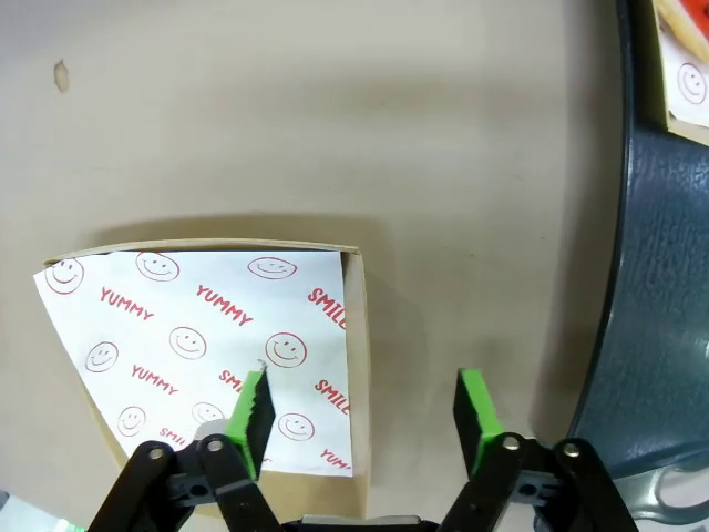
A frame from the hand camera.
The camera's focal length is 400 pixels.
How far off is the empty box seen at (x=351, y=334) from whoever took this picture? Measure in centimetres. The depth is 16.5 cm.
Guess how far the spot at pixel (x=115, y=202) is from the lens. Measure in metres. It's about 0.151 m away.
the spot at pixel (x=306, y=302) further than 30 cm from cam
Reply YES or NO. NO
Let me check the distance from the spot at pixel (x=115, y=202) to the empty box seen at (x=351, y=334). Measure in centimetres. I get 11.8 cm.
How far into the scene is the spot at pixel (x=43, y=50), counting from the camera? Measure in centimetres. Roughly 12.7 cm from the viewpoint.
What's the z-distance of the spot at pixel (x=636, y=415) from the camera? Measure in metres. The spot at pixel (x=636, y=415) sits about 0.167 m away.
